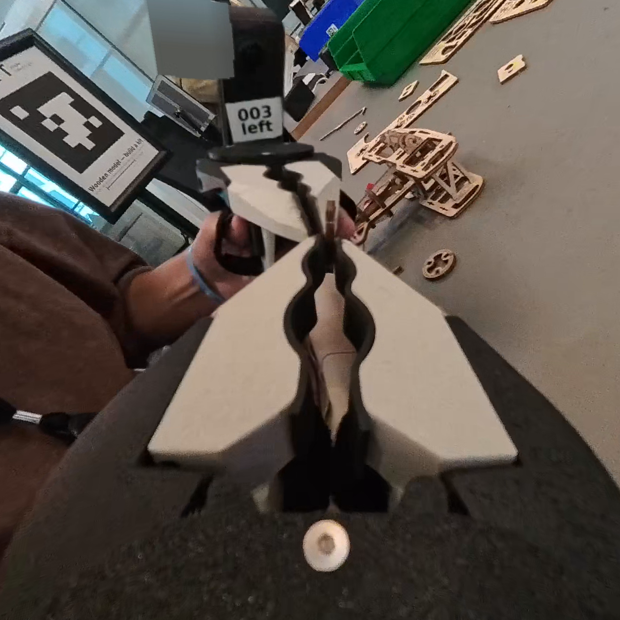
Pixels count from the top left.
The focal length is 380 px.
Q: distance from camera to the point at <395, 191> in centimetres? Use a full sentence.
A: From the lens, the point at <395, 191> is about 32.3 cm away.
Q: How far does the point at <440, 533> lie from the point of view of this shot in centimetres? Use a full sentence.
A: The z-distance from the camera to the point at <440, 533> is 5.2 cm.
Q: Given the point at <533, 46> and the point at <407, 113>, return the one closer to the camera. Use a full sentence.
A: Between the point at <533, 46> and the point at <407, 113>, the lens is nearest to the point at <533, 46>.
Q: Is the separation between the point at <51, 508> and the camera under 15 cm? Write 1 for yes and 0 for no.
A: 1
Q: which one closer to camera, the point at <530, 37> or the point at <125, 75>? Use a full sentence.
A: Looking at the point at <530, 37> and the point at <125, 75>, what sits nearer the lens is the point at <530, 37>.
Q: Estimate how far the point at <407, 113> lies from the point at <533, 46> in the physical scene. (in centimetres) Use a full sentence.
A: In the real scene, the point at <533, 46> and the point at <407, 113> are separated by 16.4 cm, point to point.
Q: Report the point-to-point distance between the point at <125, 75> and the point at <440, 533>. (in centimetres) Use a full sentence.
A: distance from the point at <125, 75> to the point at <440, 533> is roughly 596.1 cm
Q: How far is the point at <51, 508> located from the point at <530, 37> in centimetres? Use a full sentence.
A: distance from the point at <51, 508> to the point at <530, 37> is roughly 49.0 cm
